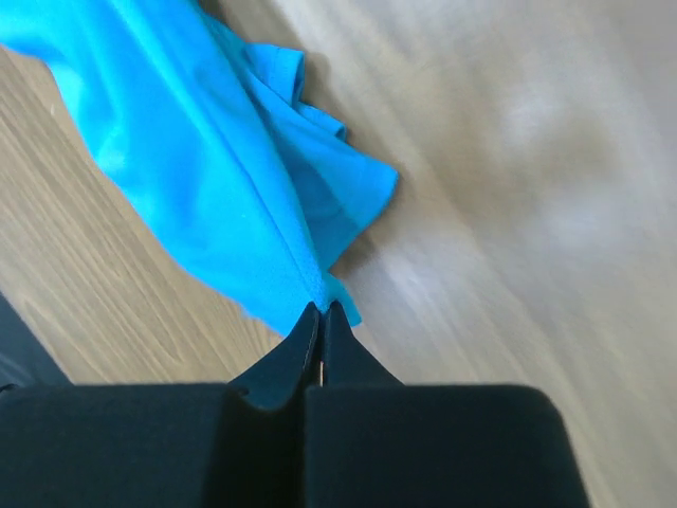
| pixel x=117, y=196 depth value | 23.3cm |
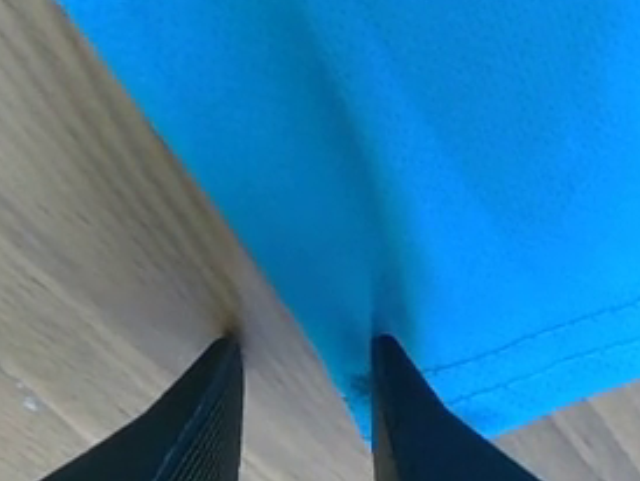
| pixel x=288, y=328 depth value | 15.0cm |
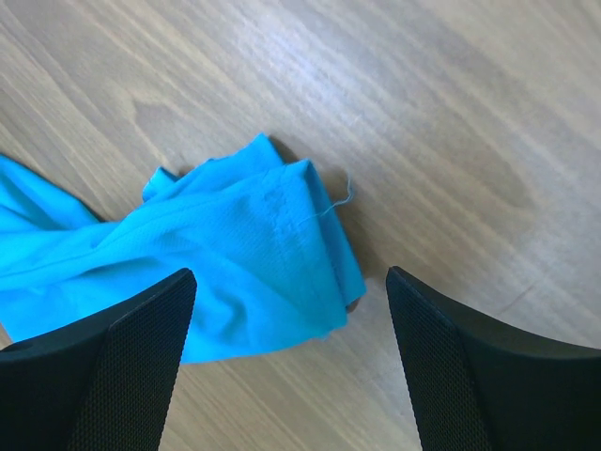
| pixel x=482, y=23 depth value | 15.1cm |
